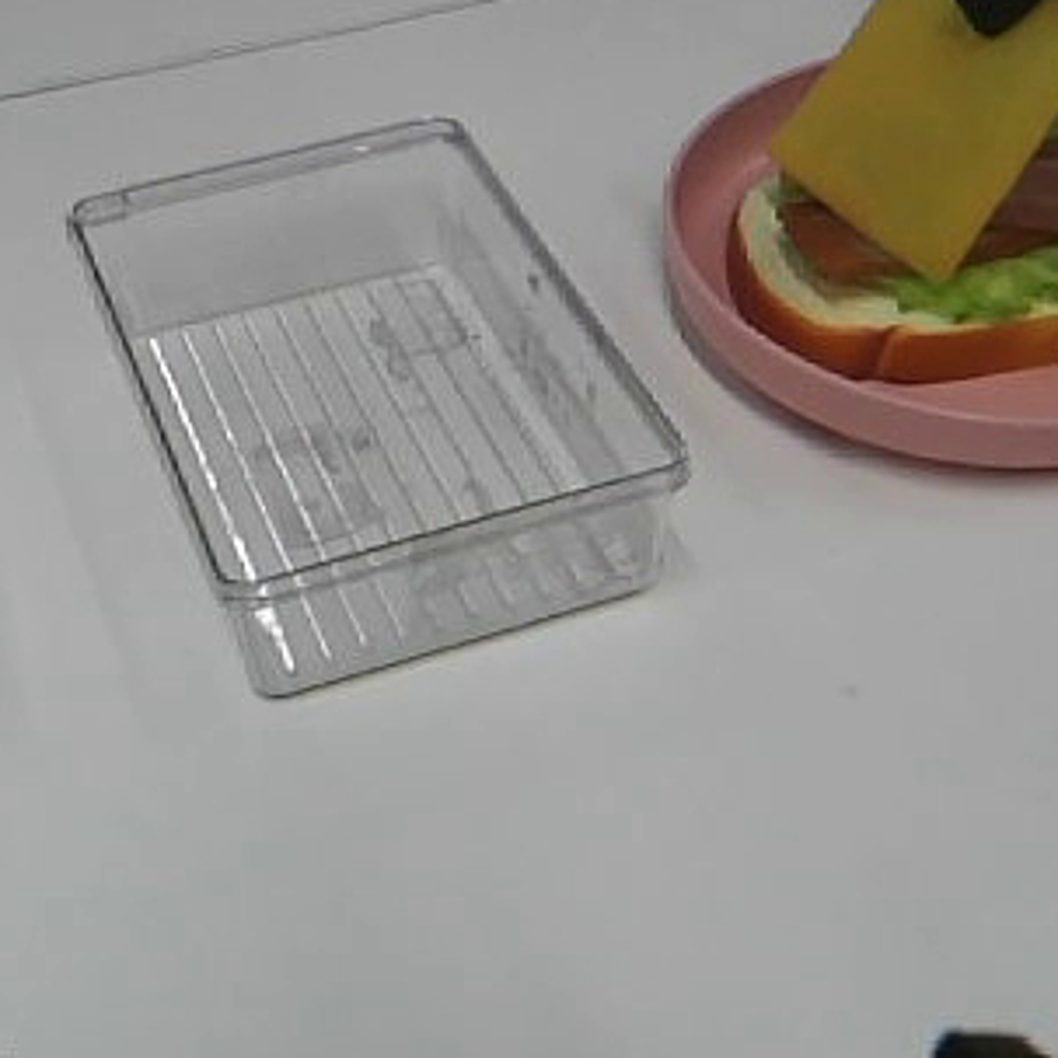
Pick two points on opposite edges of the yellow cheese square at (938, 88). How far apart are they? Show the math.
Real span ≈ 6.5 cm
Edge pixels: (857, 34), (1030, 151)
Span in the image = √((1030 − 857)² + (151 − 34)²) = 209 px
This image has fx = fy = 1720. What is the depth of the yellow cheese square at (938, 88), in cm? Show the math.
Depth = focal length × real span ÷ span in the image = 1720 × 6.5 ÷ 209 = 53.5 cm
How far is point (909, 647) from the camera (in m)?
0.482
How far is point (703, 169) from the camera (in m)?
0.602
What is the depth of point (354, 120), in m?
0.667
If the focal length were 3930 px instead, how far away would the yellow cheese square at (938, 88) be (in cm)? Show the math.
Depth = focal length × real span ÷ span in the image = 3930 × 6.5 ÷ 209 = 122.2 cm
